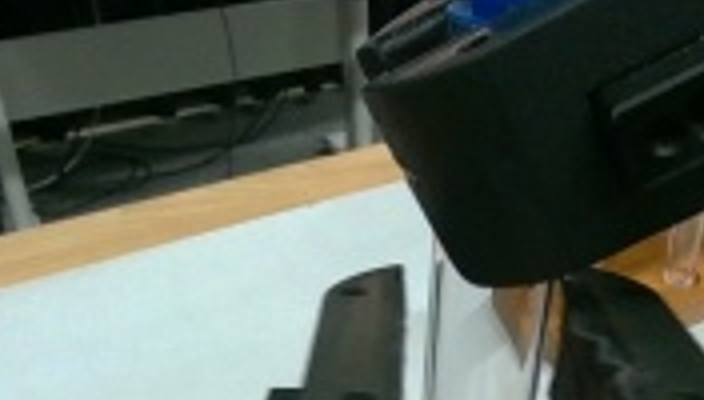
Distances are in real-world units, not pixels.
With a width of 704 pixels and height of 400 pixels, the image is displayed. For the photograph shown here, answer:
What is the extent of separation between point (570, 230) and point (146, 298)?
1.132 ft

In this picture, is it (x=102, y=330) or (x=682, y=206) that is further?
(x=102, y=330)

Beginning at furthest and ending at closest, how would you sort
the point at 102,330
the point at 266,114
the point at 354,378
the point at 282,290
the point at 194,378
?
the point at 266,114 > the point at 282,290 > the point at 102,330 > the point at 194,378 > the point at 354,378

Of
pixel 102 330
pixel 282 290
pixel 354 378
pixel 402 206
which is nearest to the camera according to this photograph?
pixel 354 378

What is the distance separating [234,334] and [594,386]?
308mm

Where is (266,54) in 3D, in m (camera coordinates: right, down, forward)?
(-0.178, -0.302, 1.902)

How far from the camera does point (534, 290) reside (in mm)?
82

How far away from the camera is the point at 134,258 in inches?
17.24

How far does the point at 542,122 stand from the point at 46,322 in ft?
1.152

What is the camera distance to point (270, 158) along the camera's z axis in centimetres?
212.5

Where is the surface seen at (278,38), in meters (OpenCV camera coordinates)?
(-0.152, -0.334, 1.898)

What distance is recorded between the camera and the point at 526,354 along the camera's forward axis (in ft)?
0.275

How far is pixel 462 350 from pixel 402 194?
16.16 inches

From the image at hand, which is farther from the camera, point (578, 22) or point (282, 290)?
point (282, 290)

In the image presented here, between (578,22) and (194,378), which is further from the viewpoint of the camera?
(194,378)

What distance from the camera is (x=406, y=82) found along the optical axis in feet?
0.263

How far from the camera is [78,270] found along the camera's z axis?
0.429 meters

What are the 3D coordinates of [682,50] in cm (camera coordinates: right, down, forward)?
(2.9, -1.3, 7.6)

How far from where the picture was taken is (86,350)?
368 millimetres

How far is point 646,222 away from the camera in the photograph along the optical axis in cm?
8.1

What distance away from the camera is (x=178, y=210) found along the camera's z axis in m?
0.532

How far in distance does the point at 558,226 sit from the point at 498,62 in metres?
0.017
